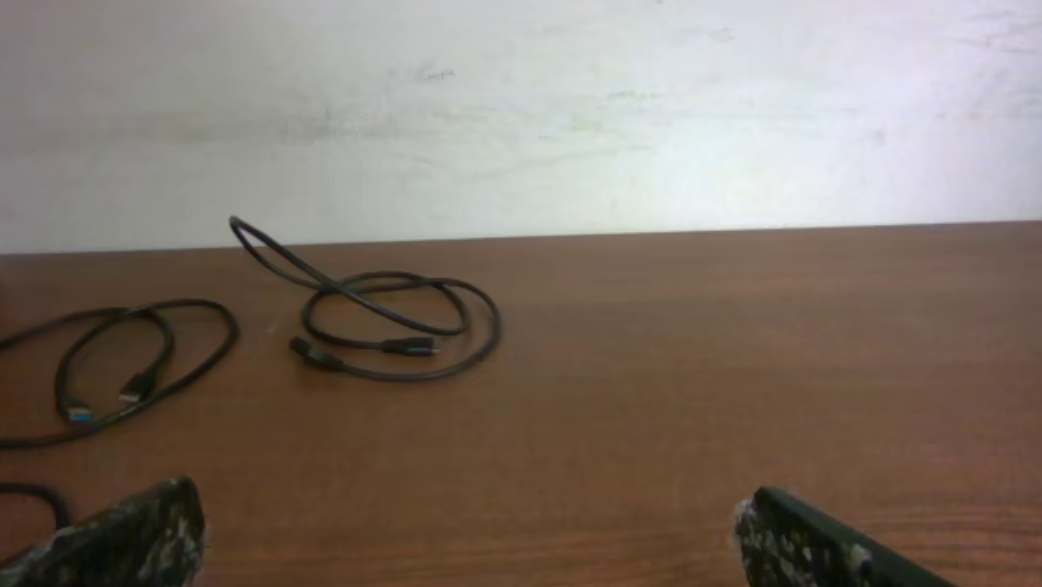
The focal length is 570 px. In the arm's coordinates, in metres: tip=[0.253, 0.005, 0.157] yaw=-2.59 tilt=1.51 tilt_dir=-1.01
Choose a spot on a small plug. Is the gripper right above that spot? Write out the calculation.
Small plug: at (411, 346)
Going straight down, the gripper lands: below the image
Gap right in the image ~ -0.067 m
Gap up in the image ~ 0.304 m
Image right, in the arm's axes = (cos(yaw), sin(yaw)) = (cos(-2.59), sin(-2.59)) = (-0.852, -0.524)
Image up, in the arm's axes = (-sin(yaw), cos(yaw)) = (0.524, -0.852)
Move = gap right * image right + gap up * image up = -0.067 * (-0.852, -0.524) + 0.304 * (0.524, -0.852) = (0.216, -0.224) m
New position = tip + move = (0.253, 0.005) + (0.216, -0.224) = (0.469, -0.219) m
Distance to move = sqrt(0.216**2 + (-0.224)**2) = 0.311 m
Lined up (within 0.02 m)? 0.311 >= 0.02, so no
